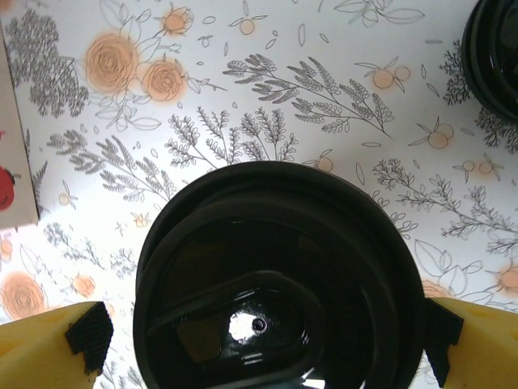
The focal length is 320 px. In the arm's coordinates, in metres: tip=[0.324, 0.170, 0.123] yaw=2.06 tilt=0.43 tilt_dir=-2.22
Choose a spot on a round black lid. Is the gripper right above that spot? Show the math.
Round black lid: pixel (275, 275)
Spot straight below the gripper: (265, 314)
Error right in the picture ≈ 0.005 m
Error up in the picture ≈ 0.013 m
Picture right, in the arm's axes = (cos(yaw), sin(yaw)) = (cos(2.06), sin(2.06)) = (-0.470, 0.883)
Picture up, in the arm's axes = (-sin(yaw), cos(yaw)) = (-0.883, -0.470)
Move = error right × picture right + error up × picture up = 0.005 × (-0.470, 0.883) + 0.013 × (-0.883, -0.470) = (-0.014, -0.002) m
New position = tip + move = (0.324, 0.170) + (-0.014, -0.002) = (0.310, 0.168) m
Length of the move = √((-0.014)² + (-0.002)²) = 0.014 m
Lined up (within 0.02 m)? 0.014 < 0.02, so yes
